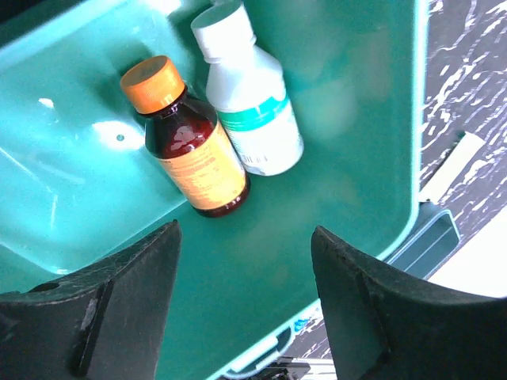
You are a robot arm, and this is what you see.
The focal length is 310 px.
how far is the brown bottle @ (194, 154) off the gripper centerline, left or right? In cm, please. Answer in JSON. Use signs: + is right.
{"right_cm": -2.7}
Is the white bottle @ (249, 103) less than 10 centimetres from the gripper's fingertips? Answer in JSON.
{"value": true}
How far in front of the tool tip does the brown bottle @ (194, 154) sit along the gripper's axis, ignoring sideways offset? In cm, please. Answer in JSON.
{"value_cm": 4.2}
